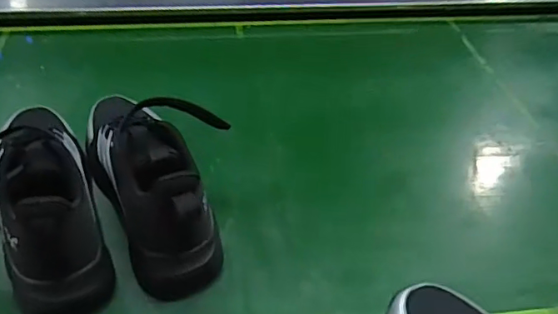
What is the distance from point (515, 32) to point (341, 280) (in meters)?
0.55

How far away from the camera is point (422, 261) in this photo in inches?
20.25

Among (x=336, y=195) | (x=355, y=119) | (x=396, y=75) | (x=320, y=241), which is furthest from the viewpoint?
(x=396, y=75)

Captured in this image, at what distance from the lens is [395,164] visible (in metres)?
0.63

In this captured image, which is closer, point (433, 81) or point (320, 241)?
point (320, 241)

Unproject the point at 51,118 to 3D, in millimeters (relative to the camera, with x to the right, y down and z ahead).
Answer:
(-233, -39, 546)

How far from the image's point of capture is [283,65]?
74.8cm

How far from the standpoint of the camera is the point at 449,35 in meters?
0.83

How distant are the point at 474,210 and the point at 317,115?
0.22 metres

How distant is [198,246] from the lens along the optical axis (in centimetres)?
44.2

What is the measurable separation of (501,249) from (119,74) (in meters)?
0.49

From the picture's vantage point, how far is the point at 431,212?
0.57m

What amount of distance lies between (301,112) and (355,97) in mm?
85

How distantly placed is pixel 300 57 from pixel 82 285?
0.46 m

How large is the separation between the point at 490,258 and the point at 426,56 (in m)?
0.36

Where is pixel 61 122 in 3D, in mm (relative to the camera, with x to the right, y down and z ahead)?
(-223, -35, 547)

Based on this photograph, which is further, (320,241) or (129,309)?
(320,241)

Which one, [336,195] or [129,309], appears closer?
[129,309]

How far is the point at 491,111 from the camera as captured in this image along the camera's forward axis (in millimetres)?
710

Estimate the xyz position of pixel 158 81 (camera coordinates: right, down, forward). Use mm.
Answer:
(-154, -97, 691)

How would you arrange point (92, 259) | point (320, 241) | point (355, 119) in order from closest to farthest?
point (92, 259) < point (320, 241) < point (355, 119)

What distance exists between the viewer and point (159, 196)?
404 mm

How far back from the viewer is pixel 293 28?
2.675 ft
